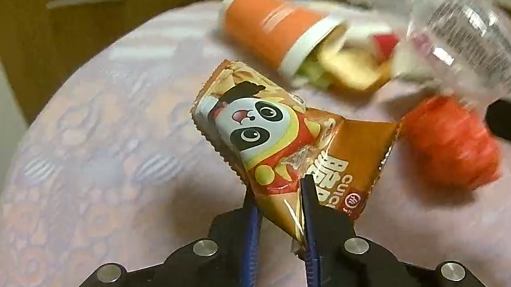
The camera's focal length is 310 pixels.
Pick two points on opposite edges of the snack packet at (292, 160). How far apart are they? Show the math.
Physical size ≈ 7.8 cm
Endpoints: (194, 122), (370, 191)
Size in pixels = √((370 - 194)² + (191 - 122)²) = 189 px
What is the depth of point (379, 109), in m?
0.281
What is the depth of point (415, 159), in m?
0.239
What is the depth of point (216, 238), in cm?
8.6
